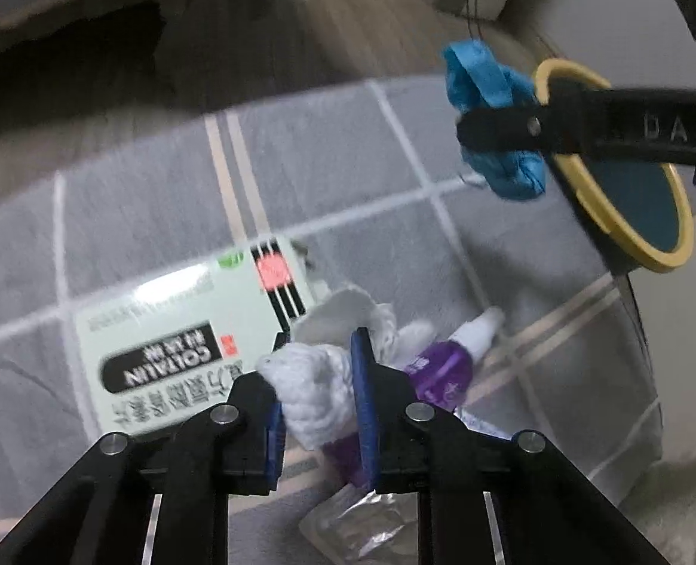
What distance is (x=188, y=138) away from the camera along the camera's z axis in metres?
0.22

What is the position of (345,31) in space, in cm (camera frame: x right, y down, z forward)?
(0.3, -51.7, 63.4)

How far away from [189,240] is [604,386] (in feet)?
1.01

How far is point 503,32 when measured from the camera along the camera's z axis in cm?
80.2

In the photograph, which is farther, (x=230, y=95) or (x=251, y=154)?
(x=230, y=95)

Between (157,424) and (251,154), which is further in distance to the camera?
(251,154)

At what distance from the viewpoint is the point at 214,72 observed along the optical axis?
0.53 metres

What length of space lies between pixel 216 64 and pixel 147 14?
11.03 inches

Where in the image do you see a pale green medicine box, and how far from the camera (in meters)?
(192, 336), 0.166 meters

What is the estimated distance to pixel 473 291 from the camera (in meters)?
0.23

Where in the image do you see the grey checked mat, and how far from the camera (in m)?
(144, 192), 0.199 m

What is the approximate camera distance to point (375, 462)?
0.07 metres

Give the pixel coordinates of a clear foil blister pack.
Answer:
(365, 527)

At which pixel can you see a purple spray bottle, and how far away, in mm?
(450,360), 180 mm

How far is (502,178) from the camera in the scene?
0.479 feet

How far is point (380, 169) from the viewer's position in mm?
241

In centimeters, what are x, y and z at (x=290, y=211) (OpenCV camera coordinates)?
(-3.5, -4.3, 21.8)

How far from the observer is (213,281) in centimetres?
17.7

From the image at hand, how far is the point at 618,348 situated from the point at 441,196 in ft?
0.63

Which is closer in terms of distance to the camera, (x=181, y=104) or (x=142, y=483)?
(x=142, y=483)

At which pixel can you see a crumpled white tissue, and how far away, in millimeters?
[324, 384], 101 millimeters

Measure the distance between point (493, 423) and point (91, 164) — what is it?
0.31 m
